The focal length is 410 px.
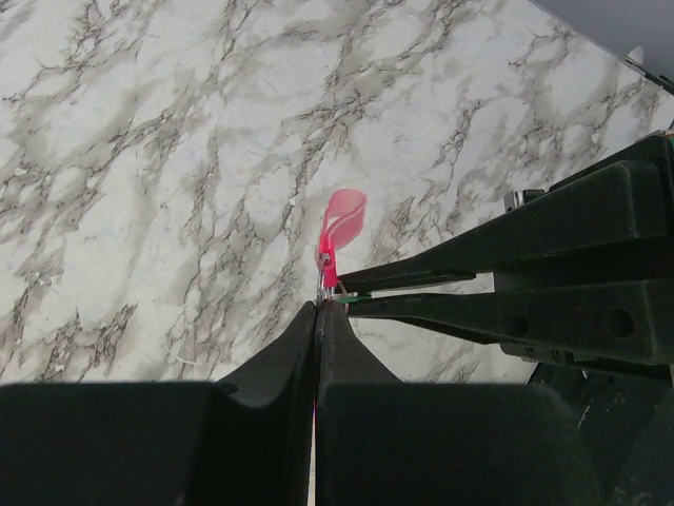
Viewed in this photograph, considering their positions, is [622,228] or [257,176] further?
[257,176]

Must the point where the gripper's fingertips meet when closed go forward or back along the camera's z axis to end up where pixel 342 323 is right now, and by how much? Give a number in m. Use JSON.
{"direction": "back", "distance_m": 0.032}

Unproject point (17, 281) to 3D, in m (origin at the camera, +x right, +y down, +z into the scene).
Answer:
(-0.320, 0.023, 0.404)

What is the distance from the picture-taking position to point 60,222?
0.42m

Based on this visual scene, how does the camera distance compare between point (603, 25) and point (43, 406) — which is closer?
point (43, 406)

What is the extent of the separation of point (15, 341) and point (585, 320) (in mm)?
480

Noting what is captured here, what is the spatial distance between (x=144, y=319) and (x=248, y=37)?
1.078 ft

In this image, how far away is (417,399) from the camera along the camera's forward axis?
0.108 ft

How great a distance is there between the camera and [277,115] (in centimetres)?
45.2

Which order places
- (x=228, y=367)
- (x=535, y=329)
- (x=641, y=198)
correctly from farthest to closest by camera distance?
1. (x=228, y=367)
2. (x=535, y=329)
3. (x=641, y=198)

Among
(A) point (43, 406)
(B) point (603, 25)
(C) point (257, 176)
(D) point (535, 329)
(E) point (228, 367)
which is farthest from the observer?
(B) point (603, 25)

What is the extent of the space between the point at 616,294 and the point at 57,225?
477 mm

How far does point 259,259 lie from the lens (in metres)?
0.43

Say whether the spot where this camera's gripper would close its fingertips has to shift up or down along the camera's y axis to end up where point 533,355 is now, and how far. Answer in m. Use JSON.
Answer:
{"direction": "down", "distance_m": 0.022}

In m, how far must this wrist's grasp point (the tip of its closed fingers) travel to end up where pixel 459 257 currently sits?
0.05

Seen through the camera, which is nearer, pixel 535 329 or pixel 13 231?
pixel 535 329

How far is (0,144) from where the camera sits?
424 mm

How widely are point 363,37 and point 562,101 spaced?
9.70 inches

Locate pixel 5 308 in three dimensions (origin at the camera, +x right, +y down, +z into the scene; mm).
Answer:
(-328, 49, 399)

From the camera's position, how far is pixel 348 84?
465 mm

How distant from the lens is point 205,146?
1.445ft

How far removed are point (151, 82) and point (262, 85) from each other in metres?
0.12

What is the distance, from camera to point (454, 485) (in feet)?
0.10

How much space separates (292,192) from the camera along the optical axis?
44.0cm

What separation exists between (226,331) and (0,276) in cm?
23.0

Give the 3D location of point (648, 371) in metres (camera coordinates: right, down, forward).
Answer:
(0.098, 0.036, 0.130)

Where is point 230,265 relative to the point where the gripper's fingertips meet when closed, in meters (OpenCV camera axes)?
(-0.106, -0.012, 0.274)
